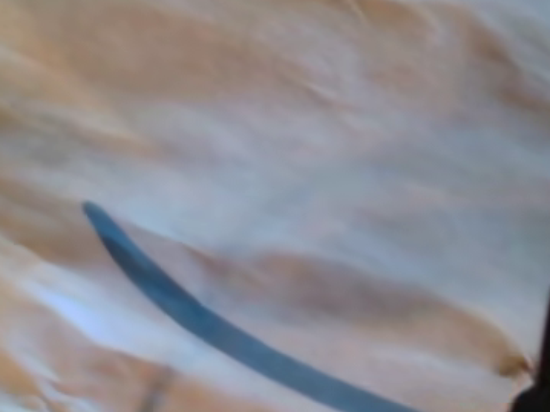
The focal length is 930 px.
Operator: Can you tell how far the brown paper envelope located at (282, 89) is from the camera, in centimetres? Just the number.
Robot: 28.0
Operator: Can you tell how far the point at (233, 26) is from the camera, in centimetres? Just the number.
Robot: 26.9
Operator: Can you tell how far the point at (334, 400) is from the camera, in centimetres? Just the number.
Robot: 39.1
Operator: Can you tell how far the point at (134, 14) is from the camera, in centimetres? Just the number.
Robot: 27.8
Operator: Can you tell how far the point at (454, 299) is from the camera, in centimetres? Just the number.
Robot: 32.5
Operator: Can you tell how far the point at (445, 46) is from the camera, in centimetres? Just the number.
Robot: 25.1
